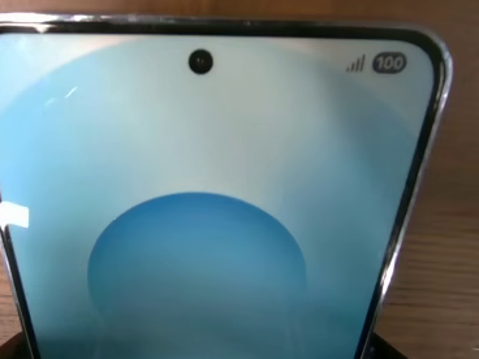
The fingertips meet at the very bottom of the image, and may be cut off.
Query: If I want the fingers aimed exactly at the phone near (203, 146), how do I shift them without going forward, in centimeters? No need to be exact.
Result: 0 centimetres right, 5 centimetres up
